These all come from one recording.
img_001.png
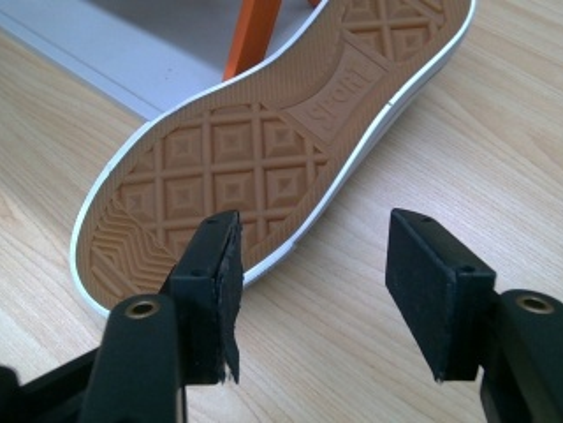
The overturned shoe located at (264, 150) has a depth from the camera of 0.181 metres.
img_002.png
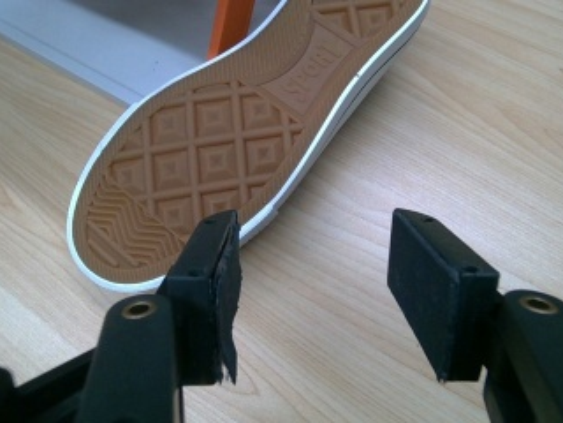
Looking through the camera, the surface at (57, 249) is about 0.233 metres away.
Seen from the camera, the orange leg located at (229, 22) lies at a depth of 0.230 metres.
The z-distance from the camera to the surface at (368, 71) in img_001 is 0.187 metres.
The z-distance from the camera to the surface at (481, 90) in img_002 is 0.263 metres.
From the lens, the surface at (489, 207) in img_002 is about 0.230 metres away.
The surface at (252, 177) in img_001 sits 0.179 metres from the camera.
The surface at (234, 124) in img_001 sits 0.184 metres from the camera.
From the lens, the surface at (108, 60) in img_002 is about 0.278 metres away.
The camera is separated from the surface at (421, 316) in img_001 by 0.083 metres.
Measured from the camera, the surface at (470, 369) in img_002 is 0.075 metres away.
